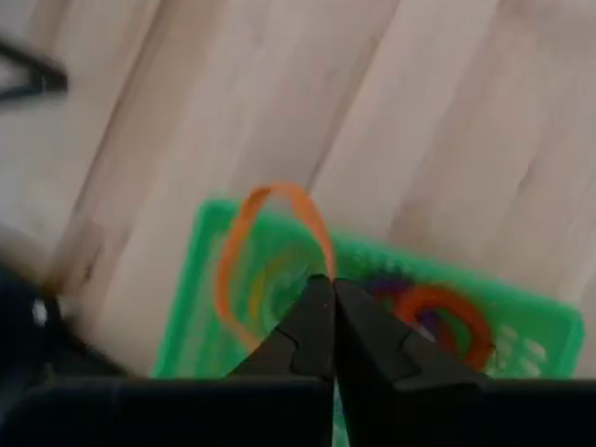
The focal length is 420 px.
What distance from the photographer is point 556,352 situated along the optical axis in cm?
18.7

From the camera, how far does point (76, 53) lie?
0.258 meters

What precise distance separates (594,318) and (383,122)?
0.435 feet

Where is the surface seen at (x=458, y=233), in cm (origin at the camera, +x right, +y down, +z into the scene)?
(7.7, 0.5, 20.1)

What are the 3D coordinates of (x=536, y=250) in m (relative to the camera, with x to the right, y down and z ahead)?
(0.111, 0.013, 0.192)

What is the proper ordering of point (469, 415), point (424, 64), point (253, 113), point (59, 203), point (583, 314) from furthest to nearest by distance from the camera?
point (59, 203) > point (253, 113) > point (424, 64) > point (583, 314) > point (469, 415)

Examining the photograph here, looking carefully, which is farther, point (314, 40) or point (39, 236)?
point (39, 236)

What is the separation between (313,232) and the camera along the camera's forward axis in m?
0.212

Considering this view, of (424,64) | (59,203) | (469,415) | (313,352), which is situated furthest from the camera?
(59,203)

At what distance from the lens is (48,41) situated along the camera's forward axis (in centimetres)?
26.4

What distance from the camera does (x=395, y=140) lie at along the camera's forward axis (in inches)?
8.25

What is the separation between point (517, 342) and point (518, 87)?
0.393ft

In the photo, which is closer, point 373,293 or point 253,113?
point 373,293

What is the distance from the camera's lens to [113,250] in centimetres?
24.6

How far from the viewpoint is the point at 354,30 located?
216mm

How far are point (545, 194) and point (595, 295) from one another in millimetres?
50

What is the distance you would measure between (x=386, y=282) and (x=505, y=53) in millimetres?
124

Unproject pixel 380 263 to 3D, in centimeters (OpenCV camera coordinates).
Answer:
(4.1, 2.0, 20.6)

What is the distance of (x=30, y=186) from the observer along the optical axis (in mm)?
262

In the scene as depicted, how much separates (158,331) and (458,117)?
198mm

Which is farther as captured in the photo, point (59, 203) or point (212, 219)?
point (59, 203)

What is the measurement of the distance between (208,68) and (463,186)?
152mm

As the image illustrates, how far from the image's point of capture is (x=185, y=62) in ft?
0.785
